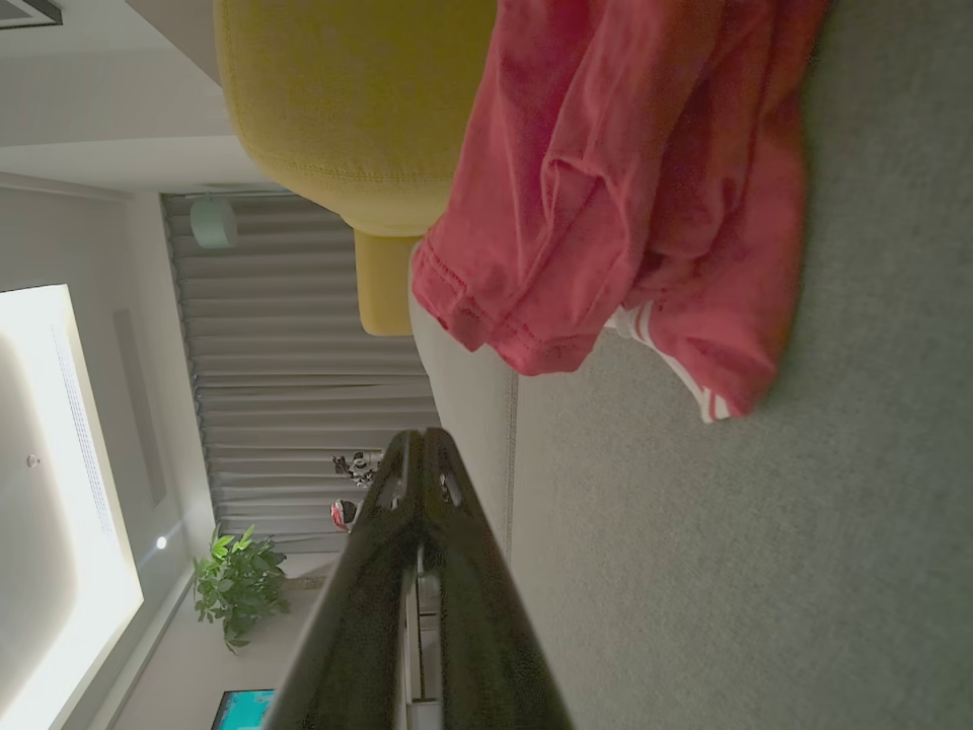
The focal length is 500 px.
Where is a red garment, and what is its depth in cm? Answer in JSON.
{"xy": [625, 206], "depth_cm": 14.1}
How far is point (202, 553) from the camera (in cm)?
444.7
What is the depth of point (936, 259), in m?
0.105
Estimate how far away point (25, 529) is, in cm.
282.9
